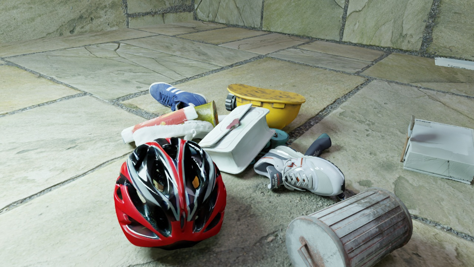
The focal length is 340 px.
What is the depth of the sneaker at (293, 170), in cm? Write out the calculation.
Edges: (253, 166), (344, 177)
Physical span parallel to the image plane ≈ 22.2 cm
Span in pixels = √((344 − 253)² + (177 − 166)²) = 92 px
Distance = focal length × physical span ÷ span in pixels = 340 × 22.2 ÷ 92 = 82.0 cm
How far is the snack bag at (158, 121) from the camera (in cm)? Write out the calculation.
Edges: (122, 137), (195, 110)
Physical span parallel to the image plane ≈ 23.0 cm
Span in pixels = √((195 − 122)² + (137 − 110)²) = 78 px
Distance = focal length × physical span ÷ span in pixels = 340 × 23.0 ÷ 78 = 100.3 cm
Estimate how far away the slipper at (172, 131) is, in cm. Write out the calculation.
Edges: (132, 138), (213, 127)
Physical span parallel to the image plane ≈ 23.2 cm
Span in pixels = √((213 − 132)² + (138 − 127)²) = 82 px
Distance = focal length × physical span ÷ span in pixels = 340 × 23.2 ÷ 82 = 96.2 cm
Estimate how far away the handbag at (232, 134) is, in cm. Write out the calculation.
Edges: (214, 162), (269, 110)
Physical span parallel to the image plane ≈ 20.4 cm
Span in pixels = √((269 − 214)² + (162 − 110)²) = 76 px
Distance = focal length × physical span ÷ span in pixels = 340 × 20.4 ÷ 76 = 91.3 cm
